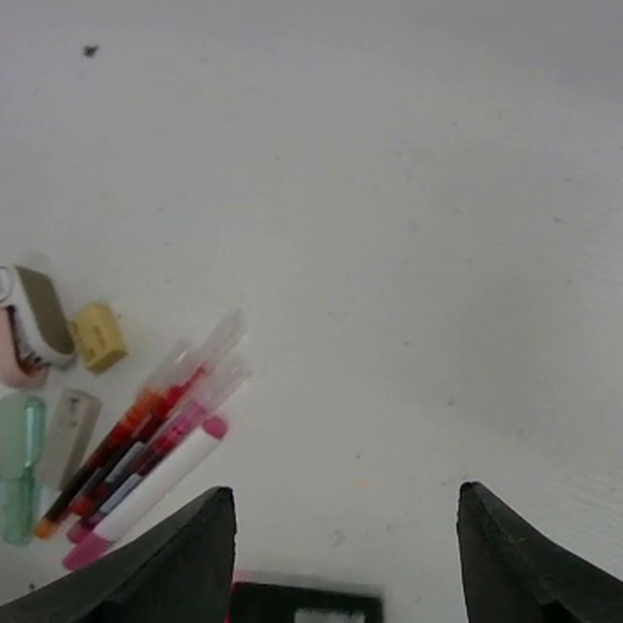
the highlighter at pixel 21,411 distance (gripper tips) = 29.8 cm
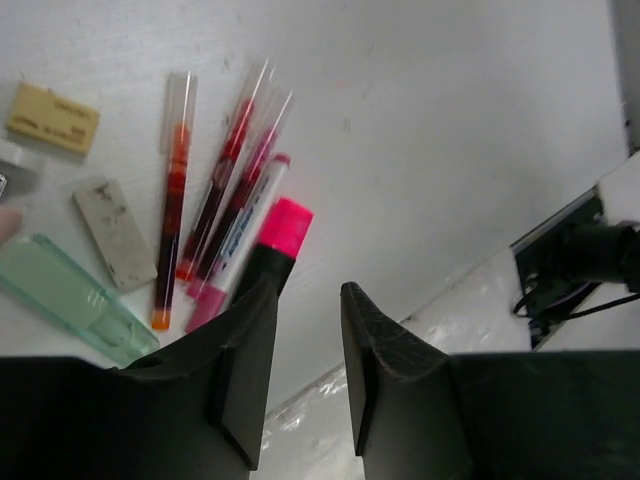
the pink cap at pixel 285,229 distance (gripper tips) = 9.4 cm
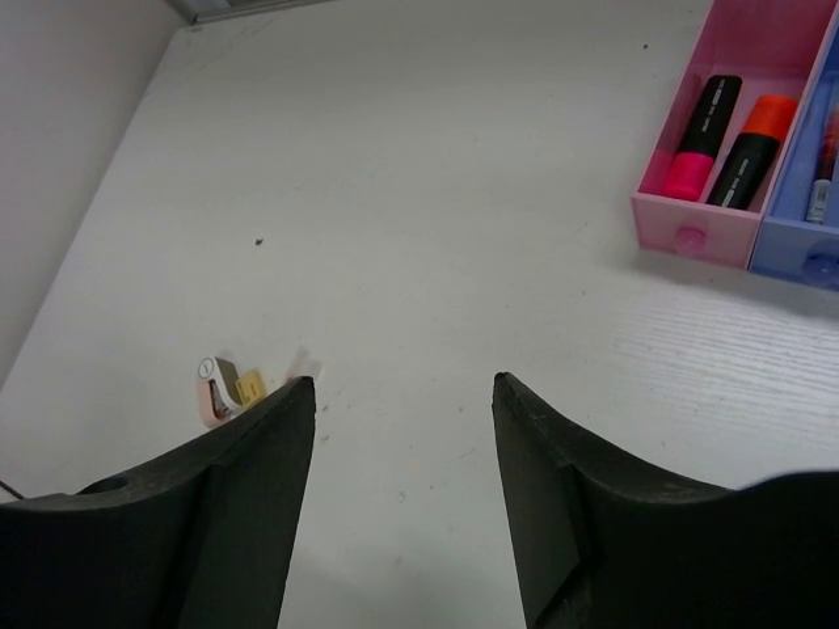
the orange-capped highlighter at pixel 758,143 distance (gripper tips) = 34.2 cm
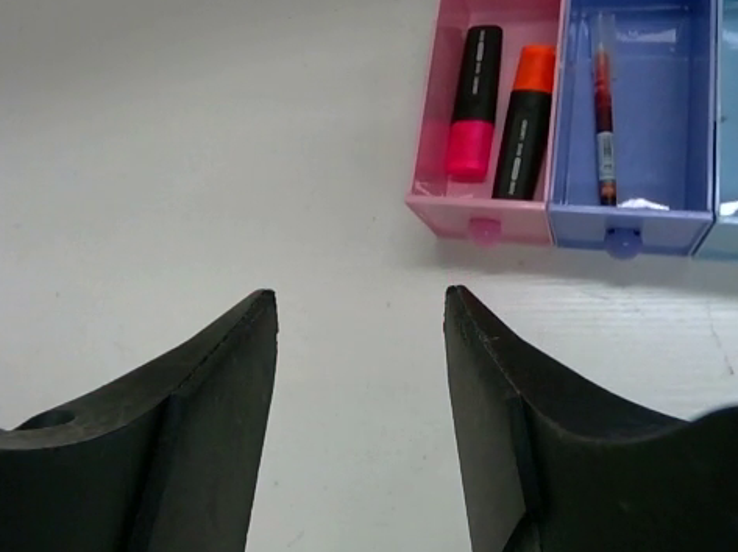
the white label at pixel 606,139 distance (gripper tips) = 26.4 cm
